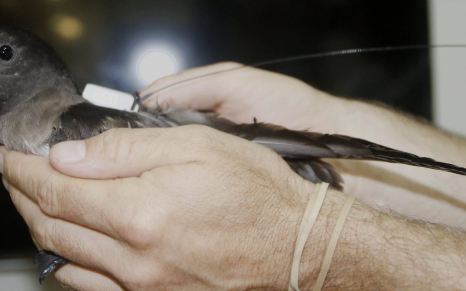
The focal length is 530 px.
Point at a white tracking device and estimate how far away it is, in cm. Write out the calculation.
Location: (110, 98)
Edge pixels: (83, 91), (139, 106)
Size in the image = sqrt((139 - 83)^2 + (106 - 91)^2) = 58 px
True size: about 2.4 cm
Distance from the camera = focal length * true size / size in the image = 530 * 2.4 / 58 = 21.9 cm
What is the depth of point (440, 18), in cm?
29.7
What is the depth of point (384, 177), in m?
0.246
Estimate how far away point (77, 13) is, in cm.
26.8
